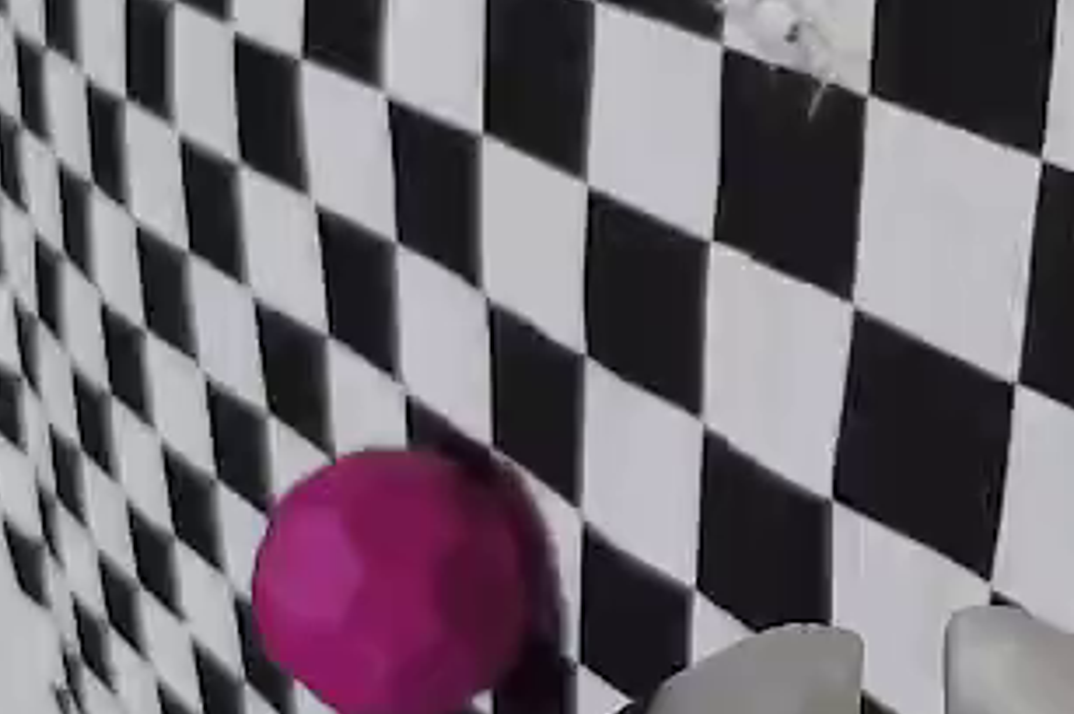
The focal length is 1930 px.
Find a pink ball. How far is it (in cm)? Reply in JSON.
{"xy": [400, 554], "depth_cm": 21.0}
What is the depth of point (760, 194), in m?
0.182
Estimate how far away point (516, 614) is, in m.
0.220
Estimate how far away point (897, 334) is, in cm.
17.3
